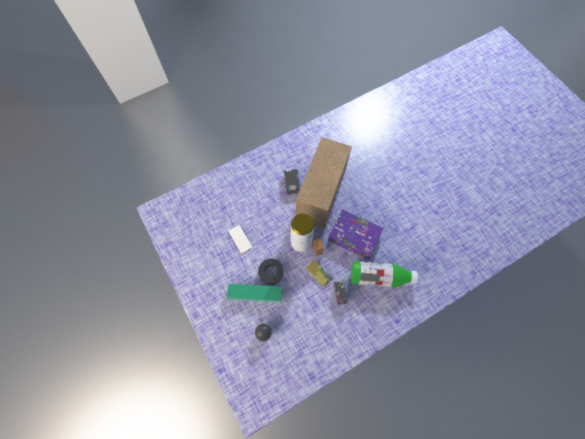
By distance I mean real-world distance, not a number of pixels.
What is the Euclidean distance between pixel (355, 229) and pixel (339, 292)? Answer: 16.4 cm
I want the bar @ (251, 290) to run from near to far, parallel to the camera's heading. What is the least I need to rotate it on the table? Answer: 86 degrees
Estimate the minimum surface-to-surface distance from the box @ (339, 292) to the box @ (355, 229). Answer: 8.3 cm
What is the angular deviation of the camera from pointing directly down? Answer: 22 degrees
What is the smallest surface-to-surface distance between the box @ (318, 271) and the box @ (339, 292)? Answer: 1.1 cm
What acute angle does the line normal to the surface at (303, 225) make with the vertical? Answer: 1 degree
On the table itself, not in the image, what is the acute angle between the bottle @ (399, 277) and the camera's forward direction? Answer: 85 degrees
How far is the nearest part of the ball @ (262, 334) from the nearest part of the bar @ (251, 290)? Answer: 5.4 cm
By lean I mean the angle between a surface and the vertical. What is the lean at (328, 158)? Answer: 90 degrees
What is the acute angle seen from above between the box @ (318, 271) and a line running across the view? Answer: 47 degrees
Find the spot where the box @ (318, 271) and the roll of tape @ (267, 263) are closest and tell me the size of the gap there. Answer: 5.6 cm
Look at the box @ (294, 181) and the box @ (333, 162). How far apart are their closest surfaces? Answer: 1.4 cm
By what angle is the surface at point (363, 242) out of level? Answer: 0 degrees
